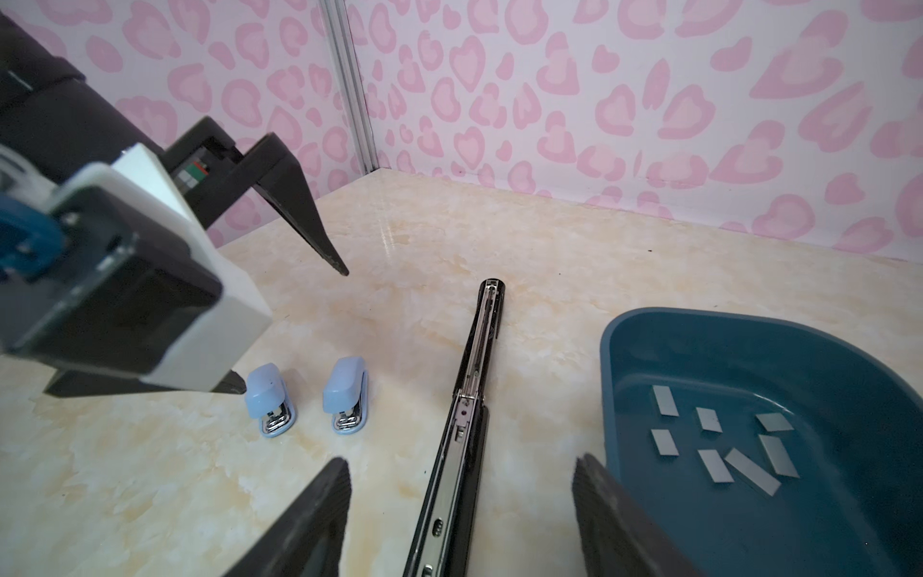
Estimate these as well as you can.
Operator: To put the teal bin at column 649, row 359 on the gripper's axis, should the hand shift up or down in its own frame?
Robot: down
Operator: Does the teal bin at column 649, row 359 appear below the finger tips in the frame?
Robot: no
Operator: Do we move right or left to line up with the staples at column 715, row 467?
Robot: right
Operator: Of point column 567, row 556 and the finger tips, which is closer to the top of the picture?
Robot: the finger tips
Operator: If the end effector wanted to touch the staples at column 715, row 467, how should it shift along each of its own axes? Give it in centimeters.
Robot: right 17.2 centimeters, down 10.7 centimeters, forward 7.8 centimeters
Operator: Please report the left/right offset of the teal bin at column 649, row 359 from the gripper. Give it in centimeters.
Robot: right 15.8 centimeters
